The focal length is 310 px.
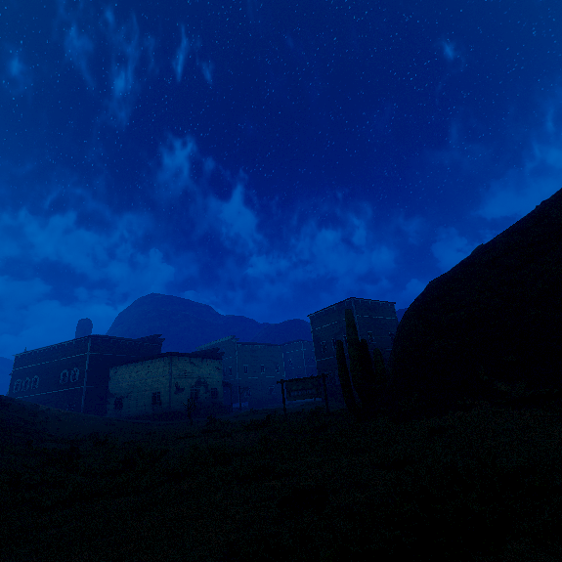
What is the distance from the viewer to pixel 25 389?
43722mm

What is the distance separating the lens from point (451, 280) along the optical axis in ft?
44.6

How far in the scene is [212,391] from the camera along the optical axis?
4394 cm

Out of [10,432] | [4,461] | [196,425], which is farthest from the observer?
[196,425]

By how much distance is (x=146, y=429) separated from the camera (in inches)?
882

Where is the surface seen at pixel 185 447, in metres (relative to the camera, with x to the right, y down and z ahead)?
(-3.26, 5.68, 10.83)

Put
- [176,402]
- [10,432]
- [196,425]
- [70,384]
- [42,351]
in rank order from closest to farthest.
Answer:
1. [10,432]
2. [196,425]
3. [176,402]
4. [70,384]
5. [42,351]

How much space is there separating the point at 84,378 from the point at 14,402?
54.3ft

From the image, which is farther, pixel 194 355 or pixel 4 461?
pixel 194 355

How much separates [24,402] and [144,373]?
1396 centimetres

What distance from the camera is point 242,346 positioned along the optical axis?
194 feet

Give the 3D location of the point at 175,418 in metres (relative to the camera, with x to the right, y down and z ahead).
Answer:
(-11.79, 15.44, 35.46)

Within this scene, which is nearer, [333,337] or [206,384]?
[333,337]

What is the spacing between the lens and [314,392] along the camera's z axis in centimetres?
1957

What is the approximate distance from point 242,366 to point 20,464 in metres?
49.3

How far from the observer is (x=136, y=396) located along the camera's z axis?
123ft

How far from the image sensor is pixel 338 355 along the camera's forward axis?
12151 millimetres

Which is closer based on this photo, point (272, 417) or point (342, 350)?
point (342, 350)

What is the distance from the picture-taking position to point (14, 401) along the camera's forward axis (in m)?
23.6

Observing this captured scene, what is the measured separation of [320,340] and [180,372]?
1762cm

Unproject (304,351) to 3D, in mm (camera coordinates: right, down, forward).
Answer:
(5876, 17445, 77521)

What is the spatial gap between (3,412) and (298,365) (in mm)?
63086

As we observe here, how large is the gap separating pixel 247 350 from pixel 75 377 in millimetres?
27681
